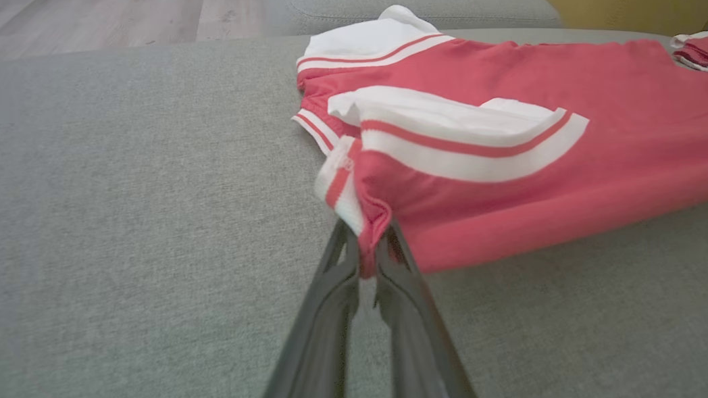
Comparing the spot at (x=97, y=34) and the spot at (x=629, y=314), the more distant object is the spot at (x=97, y=34).
The camera depth at the spot at (x=368, y=371) is 13 cm.
The camera is separated from the spot at (x=559, y=302) by 15 cm.
The z-distance from the camera to the spot at (x=328, y=296) is 7 cm.
Between the spot at (x=432, y=235) and the spot at (x=204, y=302), the one closer to the camera is the spot at (x=432, y=235).
The estimated distance from the spot at (x=328, y=296) to the spot at (x=368, y=371) is 8 cm.
